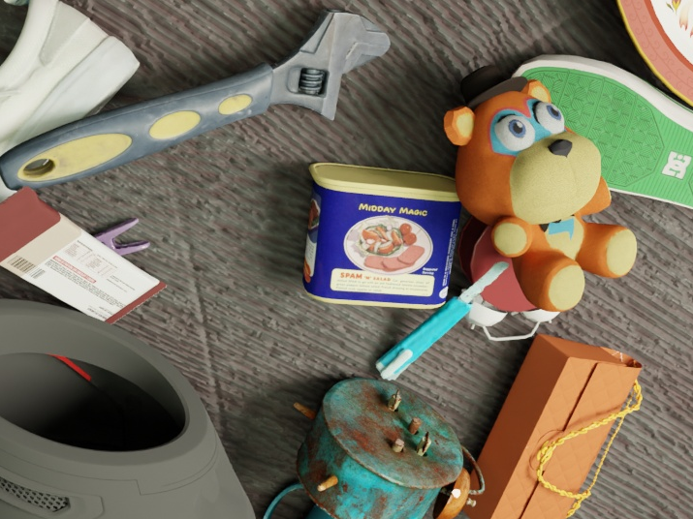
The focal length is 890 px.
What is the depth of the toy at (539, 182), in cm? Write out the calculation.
Edge pixels: (483, 91), (572, 308)
Actual size ~ 16.5 cm
Size in pixels = sqrt((572 - 483)**2 + (308 - 91)**2) = 235 px
Distance from the camera = focal length * actual size / size in pixels = 890 * 16.5 / 235 = 62.5 cm
